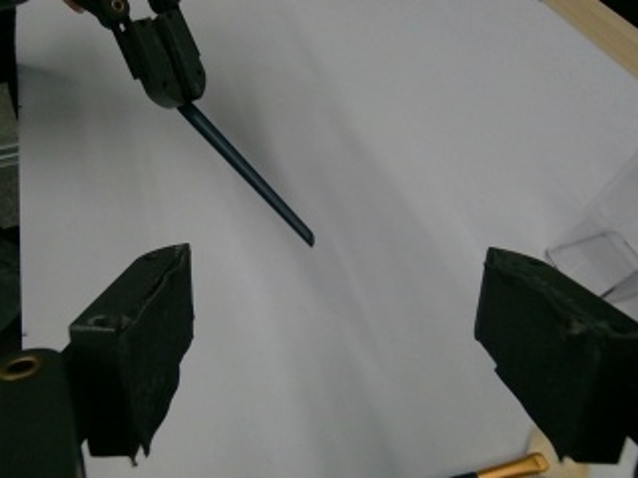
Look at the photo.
sensor-to-spot at pixel <453, 30> distance (inches):
16.4
camera range to the spot at pixel <294, 313> (inches):
9.8
camera-to-spot at pixel <306, 323> distance (inches):
9.7
larger camera distance the spot at pixel <333, 415> or the spot at pixel <120, 174>:
spot at pixel <120, 174>
lens-to-spot at pixel <146, 321> distance (inches):
2.8
camera-to-spot at pixel <529, 345> distance (inches):
3.4
